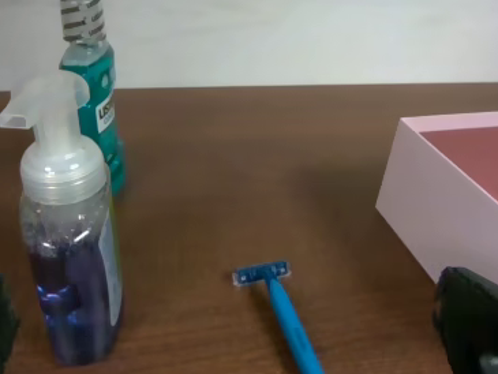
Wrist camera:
[request] To reach the blue razor at (266, 272) starting at the bottle at (67, 210), which would be the wrong way to move in the image, right or left?
[reply] left
[request] If you edit the photo so the blue razor at (266, 272) and the bottle at (67, 210) trade places, would the blue razor at (266, 272) then be on the right or left of the bottle at (67, 210)?
[reply] left
[request] Suppose a radar at the camera lens pinged once. Would the echo off the blue razor at (266, 272) arrive after the echo off the bottle at (67, 210)?
[reply] yes
[request] If they were exactly equal in size, which would fill less of the frame: the bottle at (67, 210) or the blue razor at (266, 272)?
[reply] the blue razor
